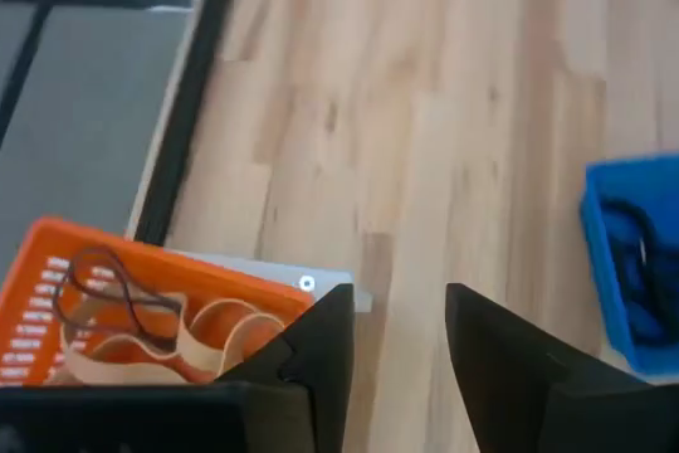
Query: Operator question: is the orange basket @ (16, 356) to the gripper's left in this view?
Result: yes
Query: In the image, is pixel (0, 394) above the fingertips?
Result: no
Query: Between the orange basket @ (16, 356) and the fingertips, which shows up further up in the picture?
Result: the fingertips
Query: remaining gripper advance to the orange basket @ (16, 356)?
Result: approx. 8.5 centimetres
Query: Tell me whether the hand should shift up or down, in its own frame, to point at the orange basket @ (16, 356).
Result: down
